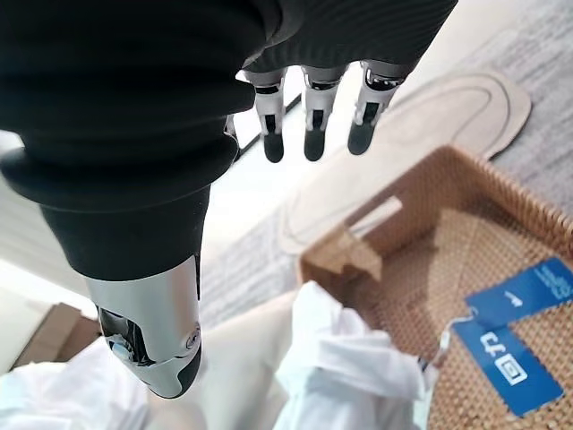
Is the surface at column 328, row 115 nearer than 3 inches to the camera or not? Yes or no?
No
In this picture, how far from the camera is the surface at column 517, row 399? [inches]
Around 10.3 inches
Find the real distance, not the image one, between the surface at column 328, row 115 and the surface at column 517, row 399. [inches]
Around 12.5 inches
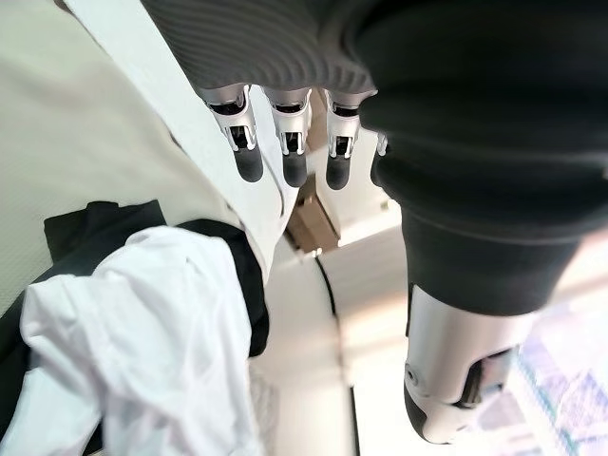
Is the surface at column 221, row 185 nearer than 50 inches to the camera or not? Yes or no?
Yes
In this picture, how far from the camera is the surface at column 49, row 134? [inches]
Around 12.1 inches
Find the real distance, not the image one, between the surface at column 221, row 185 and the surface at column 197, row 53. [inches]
Around 21.6 inches
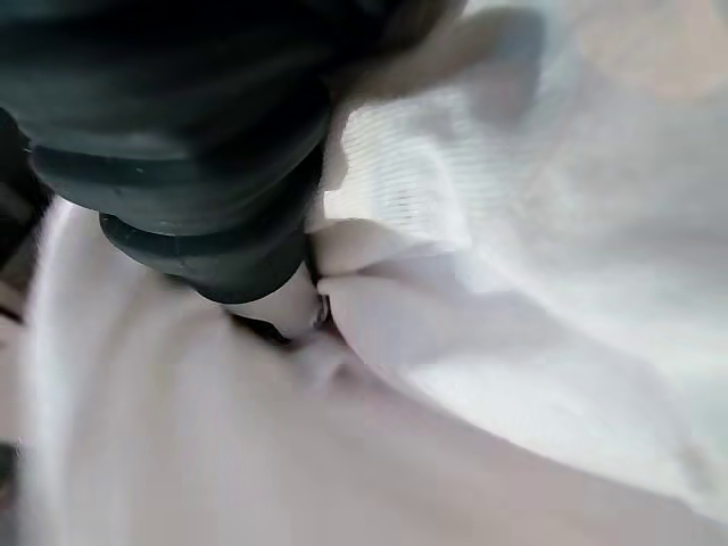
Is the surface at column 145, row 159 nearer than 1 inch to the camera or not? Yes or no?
No
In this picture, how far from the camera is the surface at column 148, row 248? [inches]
Around 2.5 inches
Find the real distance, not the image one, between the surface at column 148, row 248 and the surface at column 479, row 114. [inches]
Around 2.3 inches
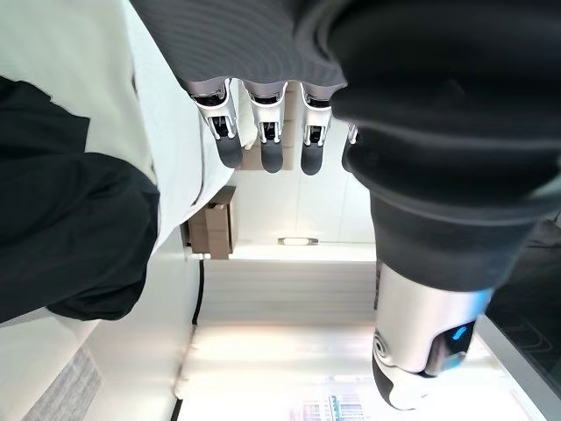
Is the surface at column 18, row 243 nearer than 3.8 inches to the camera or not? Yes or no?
No
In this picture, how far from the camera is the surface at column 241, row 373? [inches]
Around 83.4 inches
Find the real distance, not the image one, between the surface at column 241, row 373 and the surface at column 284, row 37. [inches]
Around 94.2 inches
